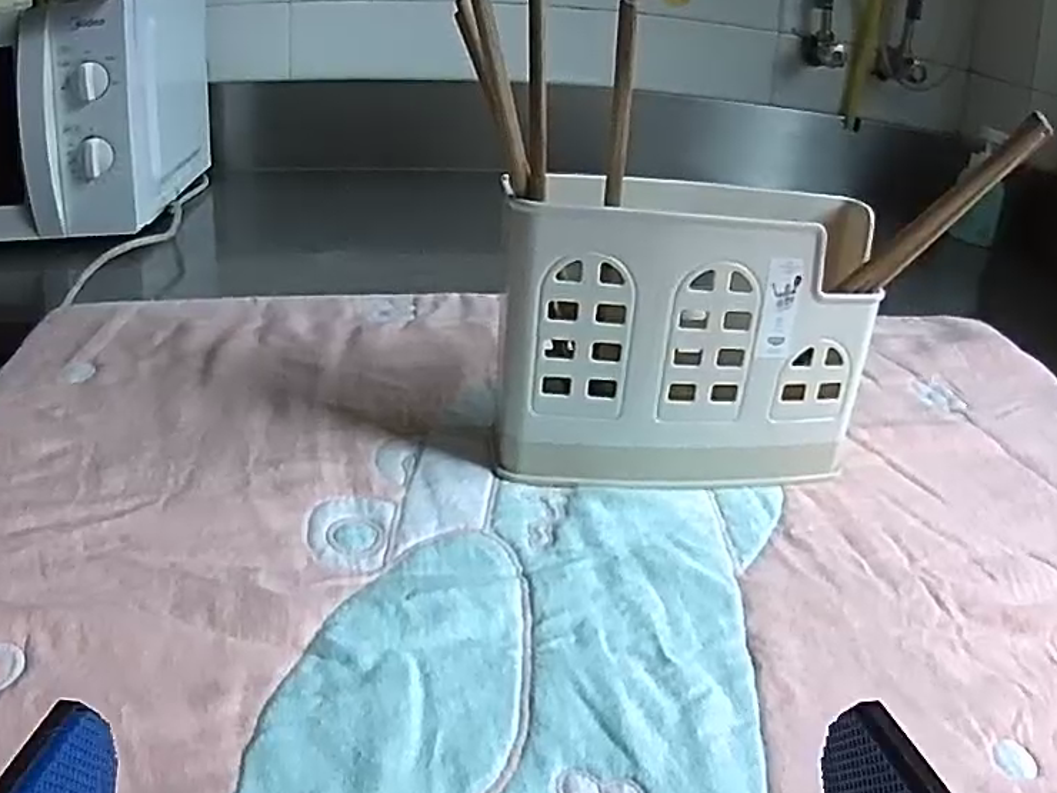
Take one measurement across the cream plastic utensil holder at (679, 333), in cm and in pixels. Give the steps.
True size ≈ 15.8 cm
Edge pixels: (686, 484), (695, 183)
Size in pixels = √((695 - 686)² + (484 - 183)²) = 301 px
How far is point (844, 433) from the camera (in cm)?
46.0
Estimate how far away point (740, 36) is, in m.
1.081
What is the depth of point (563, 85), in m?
1.101
